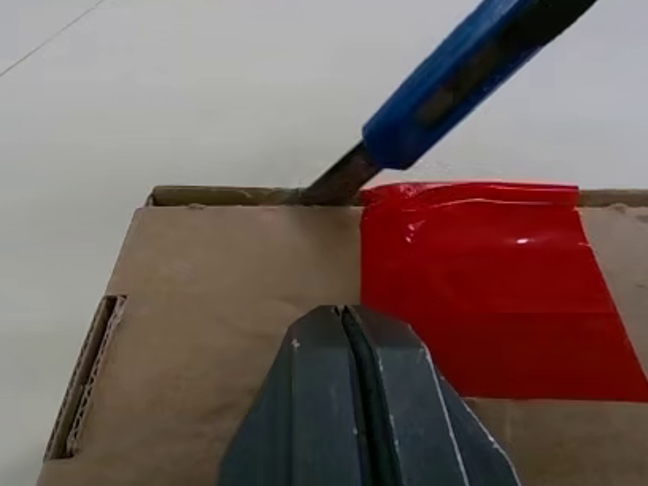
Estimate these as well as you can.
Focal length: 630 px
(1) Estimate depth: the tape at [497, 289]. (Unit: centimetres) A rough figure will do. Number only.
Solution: 11
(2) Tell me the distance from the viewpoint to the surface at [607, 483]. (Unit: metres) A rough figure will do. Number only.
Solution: 0.09
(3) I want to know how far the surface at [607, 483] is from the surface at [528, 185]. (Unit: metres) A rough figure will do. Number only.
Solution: 0.07
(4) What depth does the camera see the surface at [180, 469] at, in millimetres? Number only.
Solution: 85
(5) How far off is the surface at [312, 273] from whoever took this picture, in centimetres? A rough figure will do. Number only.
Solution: 12
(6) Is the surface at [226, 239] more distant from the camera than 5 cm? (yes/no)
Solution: Yes
